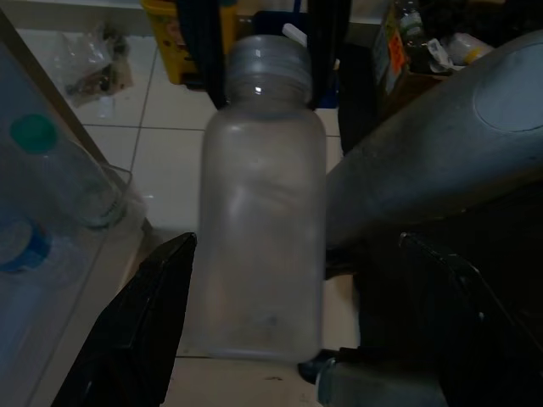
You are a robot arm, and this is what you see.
Query: Could you estimate how far the spot at pixel (232, 124) is from the camera? (Unit: centimeters) No need to be exact.
Result: 13cm
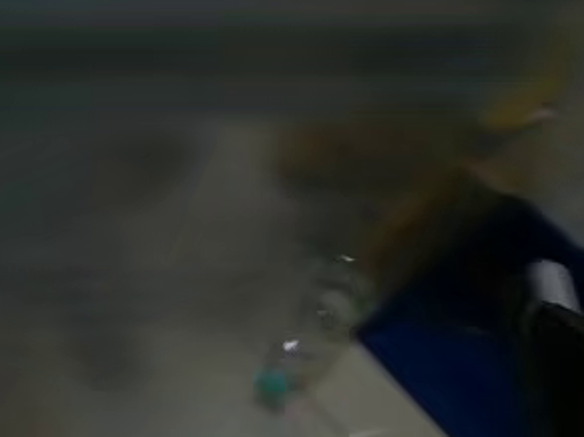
Query: Could you estimate how far the spot at pixel (400, 285) is from the camera? (Unit: centimeters) No need to be exact.
Result: 92cm
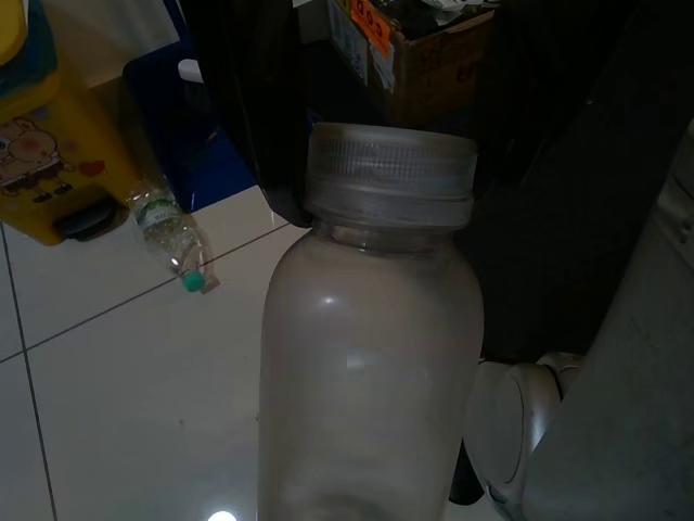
Query: Could you estimate how far the spot at pixel (299, 462) is from the camera? (Unit: centimeters) No need to be exact.
Result: 11cm
